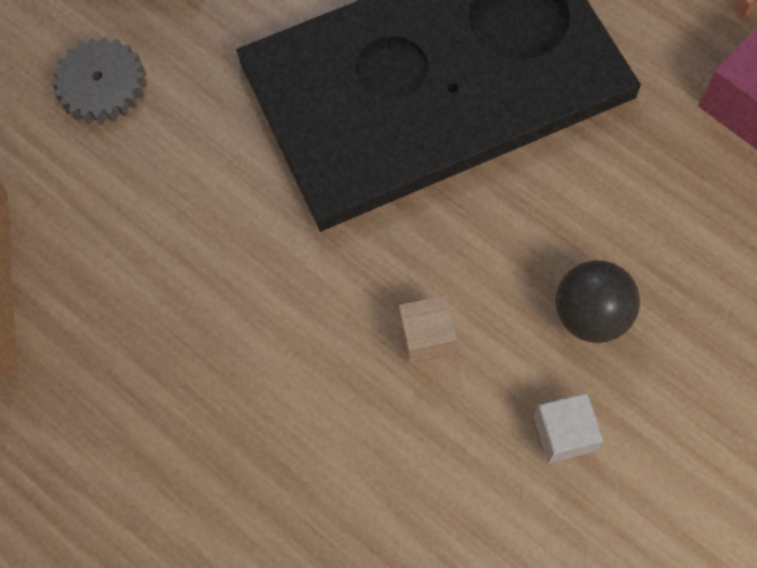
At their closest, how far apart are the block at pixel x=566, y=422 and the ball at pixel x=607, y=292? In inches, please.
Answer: Approx. 1.0 inches.
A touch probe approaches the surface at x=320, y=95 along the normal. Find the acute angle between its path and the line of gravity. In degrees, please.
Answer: Approx. 0 degrees.
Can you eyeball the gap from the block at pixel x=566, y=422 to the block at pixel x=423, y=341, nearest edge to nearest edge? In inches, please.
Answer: Approx. 1.9 inches.
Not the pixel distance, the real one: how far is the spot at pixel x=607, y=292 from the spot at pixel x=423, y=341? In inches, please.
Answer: Approx. 3.5 inches.
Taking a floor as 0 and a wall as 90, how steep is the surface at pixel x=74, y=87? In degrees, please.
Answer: Approx. 0 degrees.
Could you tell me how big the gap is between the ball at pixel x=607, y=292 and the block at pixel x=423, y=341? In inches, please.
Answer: Approx. 2.0 inches.
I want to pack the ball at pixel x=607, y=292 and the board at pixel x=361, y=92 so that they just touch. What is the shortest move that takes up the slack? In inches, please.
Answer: Approx. 3.1 inches.
